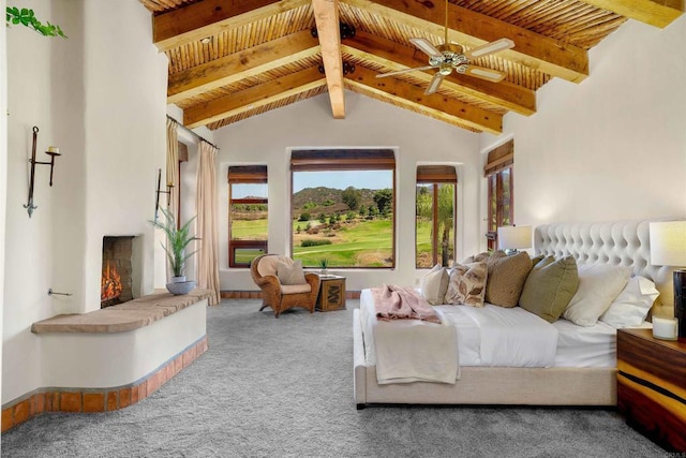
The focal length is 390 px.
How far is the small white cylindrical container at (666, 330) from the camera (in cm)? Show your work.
Endpoints: (652, 328), (678, 328)
True size ≈ 14.6 cm
Apparent size = 678 - 652 = 26 px
Distance = focal length · true size / apparent size = 390 · 14.6 / 26 = 219.0 cm
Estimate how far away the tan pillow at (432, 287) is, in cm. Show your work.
Endpoints: (437, 264), (437, 305)
True size ≈ 36.5 cm
Apparent size = 305 - 264 = 41 px
Distance = focal length · true size / apparent size = 390 · 36.5 / 41 = 347.2 cm
